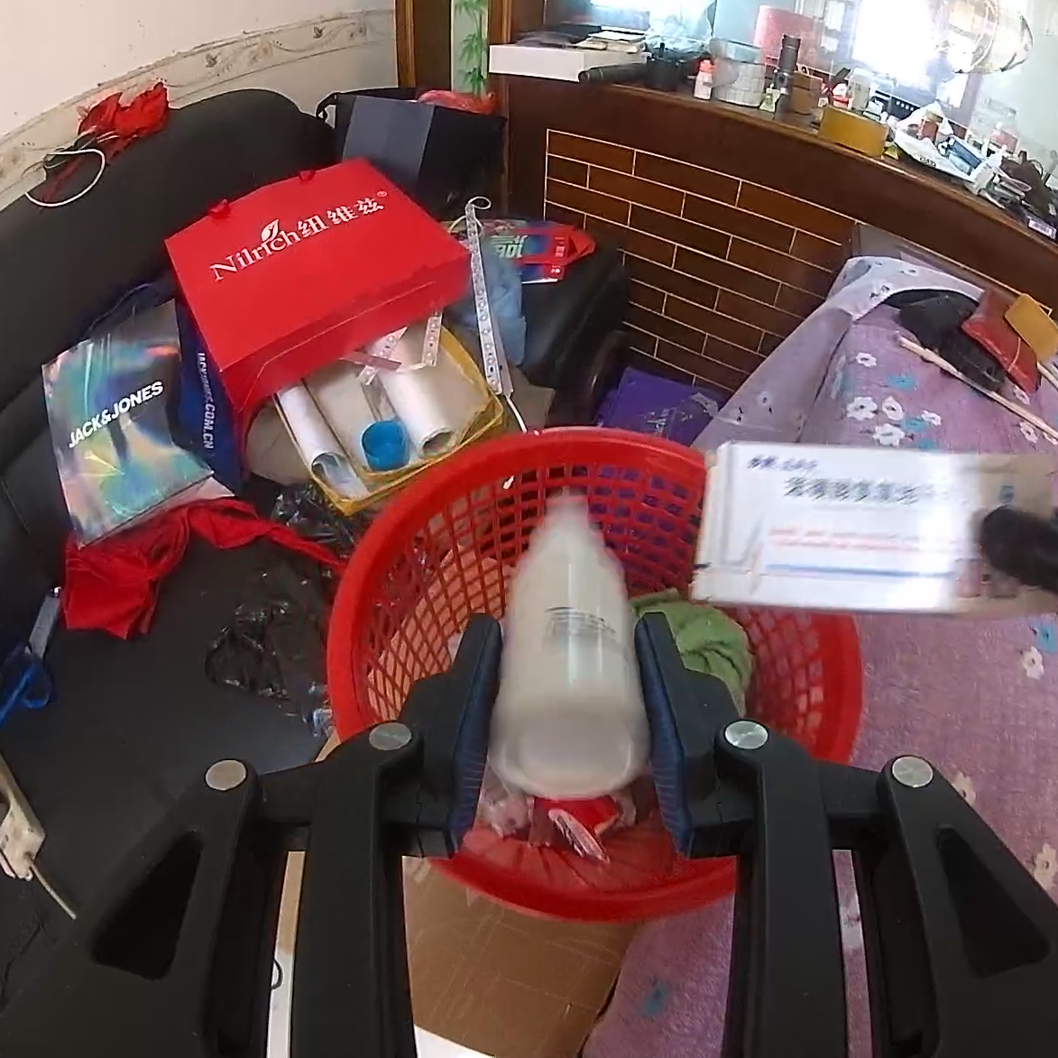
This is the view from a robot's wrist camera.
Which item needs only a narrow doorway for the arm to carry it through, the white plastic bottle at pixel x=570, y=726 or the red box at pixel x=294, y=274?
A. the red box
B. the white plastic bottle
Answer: B
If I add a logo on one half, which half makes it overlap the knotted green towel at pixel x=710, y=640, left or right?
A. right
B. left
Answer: A
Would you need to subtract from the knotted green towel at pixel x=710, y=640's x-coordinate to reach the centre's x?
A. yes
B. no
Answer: A
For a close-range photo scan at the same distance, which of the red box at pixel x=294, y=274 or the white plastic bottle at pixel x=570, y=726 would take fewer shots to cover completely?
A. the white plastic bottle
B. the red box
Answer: A
